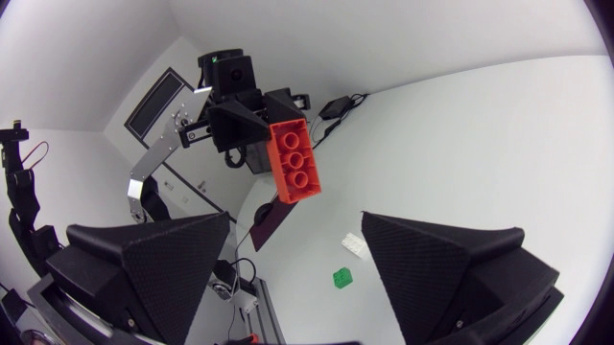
1. How wide is the red brick, for grasping purposes?
1: 36 mm
2: 72 mm
1: 36 mm
2. Whats the length of the red brick
1: 32 mm
2: 65 mm
2: 65 mm
3. Estimate the distance from the camera to the red brick.
1: 103 mm
2: 182 mm
3: 319 mm
2: 182 mm
